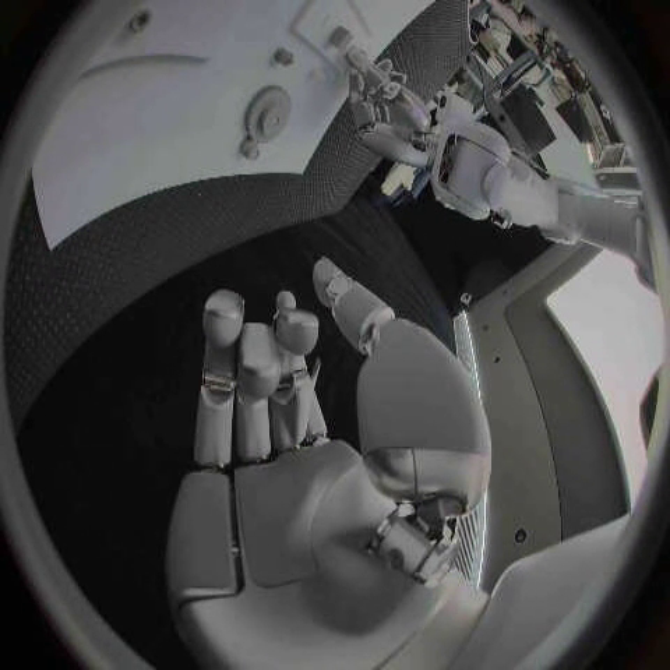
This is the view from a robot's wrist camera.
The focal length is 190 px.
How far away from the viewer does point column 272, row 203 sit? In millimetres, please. The depth is 319 millimetres.
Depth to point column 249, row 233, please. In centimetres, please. The camera is 32.9 centimetres from point column 249, row 233.
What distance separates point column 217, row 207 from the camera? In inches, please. I'd estimate 8.4 inches.
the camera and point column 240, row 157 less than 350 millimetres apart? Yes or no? yes
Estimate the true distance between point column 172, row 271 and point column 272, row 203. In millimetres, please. Around 206 millimetres.
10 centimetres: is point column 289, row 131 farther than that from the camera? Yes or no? yes
